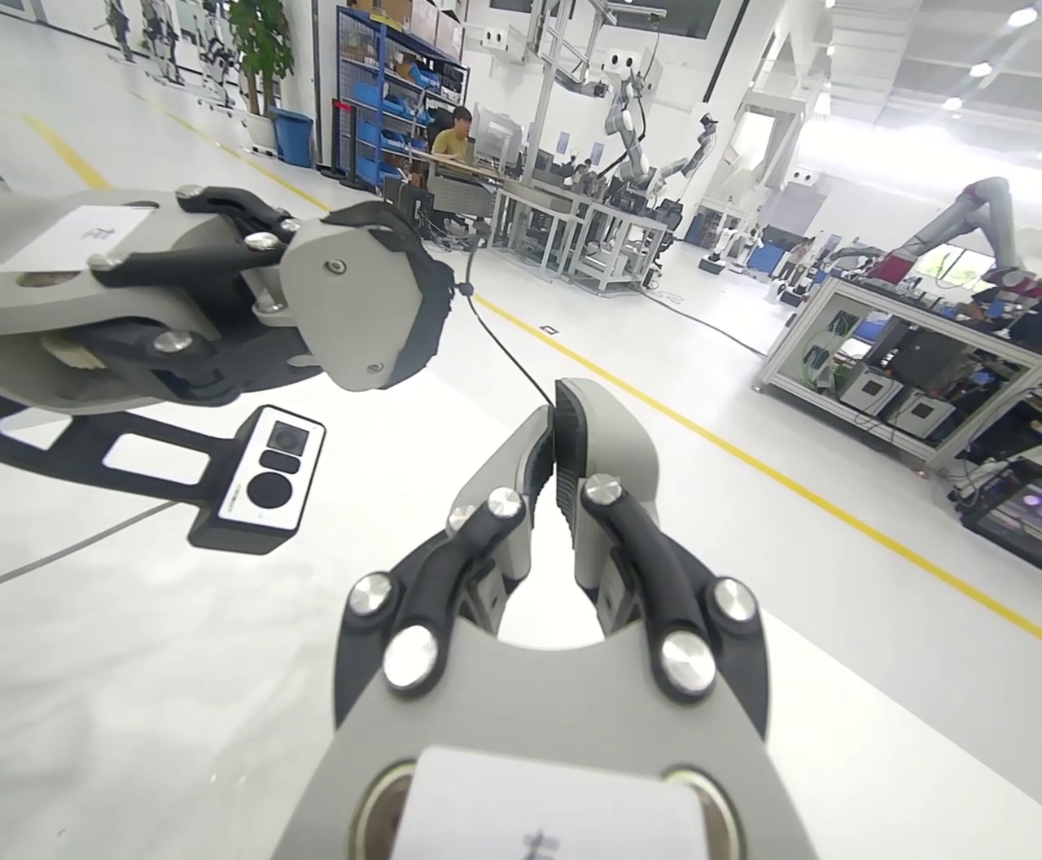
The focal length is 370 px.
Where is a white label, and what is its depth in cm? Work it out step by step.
Pixel: (472, 805)
Edge pixels: (406, 803), (698, 803)
Size in pixels = 698 - 406 = 292 px
Actual size ≈ 3.4 cm
Distance from the camera = focal length × actual size / size in pixels = 370 × 3.4 / 292 = 4.3 cm
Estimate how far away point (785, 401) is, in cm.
284.7
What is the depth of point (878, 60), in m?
4.496
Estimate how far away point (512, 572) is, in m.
0.085
